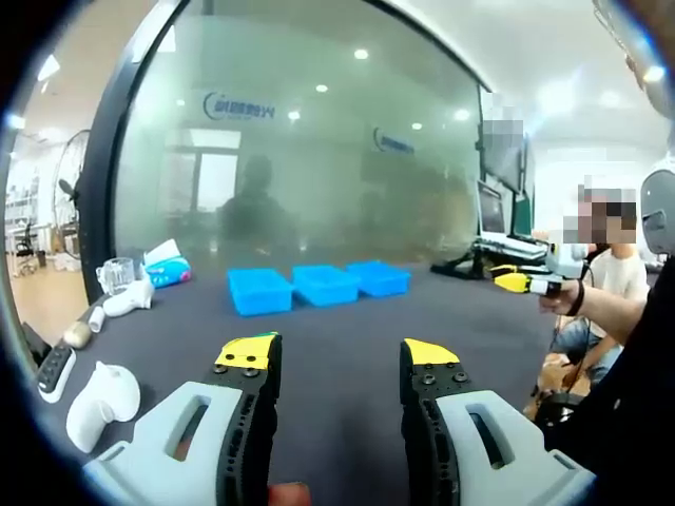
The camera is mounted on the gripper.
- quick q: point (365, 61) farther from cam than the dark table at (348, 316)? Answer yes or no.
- Yes
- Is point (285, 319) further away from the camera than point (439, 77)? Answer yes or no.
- No
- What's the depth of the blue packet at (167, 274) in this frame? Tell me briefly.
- Approximately 43.1 cm.
